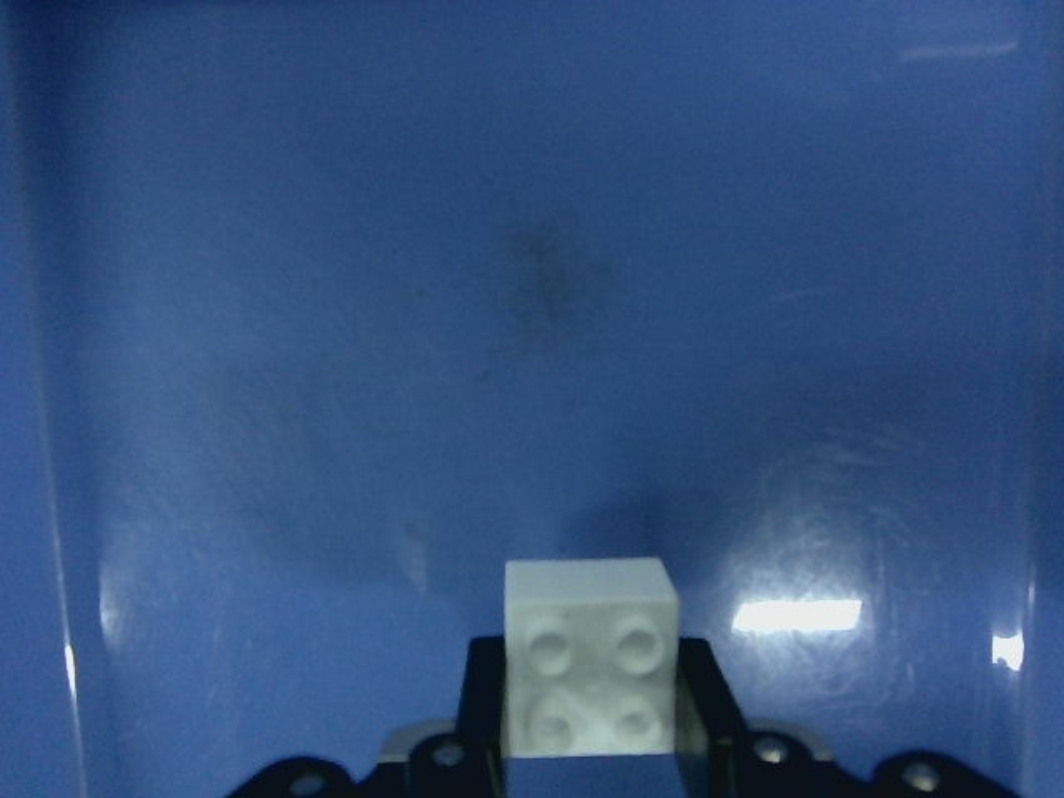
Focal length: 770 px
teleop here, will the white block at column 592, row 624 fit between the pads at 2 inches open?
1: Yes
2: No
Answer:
1: Yes
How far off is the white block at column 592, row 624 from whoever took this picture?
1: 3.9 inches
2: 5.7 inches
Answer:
2: 5.7 inches
